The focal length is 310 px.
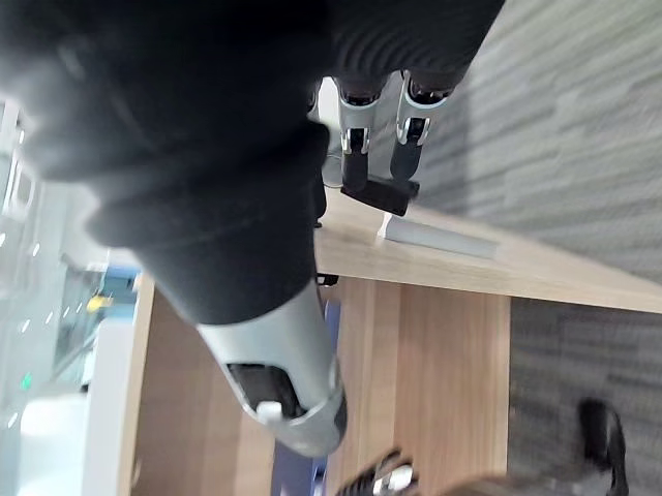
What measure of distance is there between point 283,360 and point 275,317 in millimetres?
13

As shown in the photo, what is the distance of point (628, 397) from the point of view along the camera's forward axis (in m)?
0.574

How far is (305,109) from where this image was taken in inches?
1.94

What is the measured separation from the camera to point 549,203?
2.455 ft

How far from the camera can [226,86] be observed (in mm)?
39

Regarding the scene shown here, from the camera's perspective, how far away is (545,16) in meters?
0.826

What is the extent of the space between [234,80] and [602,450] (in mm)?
862

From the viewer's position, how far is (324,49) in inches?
1.92

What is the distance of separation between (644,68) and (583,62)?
0.140 metres

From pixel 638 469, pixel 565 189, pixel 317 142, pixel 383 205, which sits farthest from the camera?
pixel 565 189

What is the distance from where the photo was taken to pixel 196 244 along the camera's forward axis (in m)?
0.047

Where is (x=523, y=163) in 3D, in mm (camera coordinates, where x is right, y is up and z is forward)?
(536, 255, 821)

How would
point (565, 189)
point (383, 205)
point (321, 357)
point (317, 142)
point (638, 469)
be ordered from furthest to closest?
1. point (565, 189)
2. point (638, 469)
3. point (383, 205)
4. point (321, 357)
5. point (317, 142)

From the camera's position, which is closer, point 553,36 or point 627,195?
point 627,195

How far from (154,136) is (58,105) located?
11mm

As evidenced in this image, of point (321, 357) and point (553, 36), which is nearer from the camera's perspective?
point (321, 357)

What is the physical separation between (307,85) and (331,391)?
2.86 inches

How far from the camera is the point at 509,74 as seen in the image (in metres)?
0.901

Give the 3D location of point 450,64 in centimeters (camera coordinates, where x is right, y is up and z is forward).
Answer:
(3.0, 4.5, 7.1)

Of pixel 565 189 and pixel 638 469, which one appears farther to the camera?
pixel 565 189

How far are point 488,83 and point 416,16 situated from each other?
1.148 meters

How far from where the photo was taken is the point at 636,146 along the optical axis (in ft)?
2.022

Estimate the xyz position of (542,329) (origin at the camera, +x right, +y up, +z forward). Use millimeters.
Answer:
(510, -158, 715)
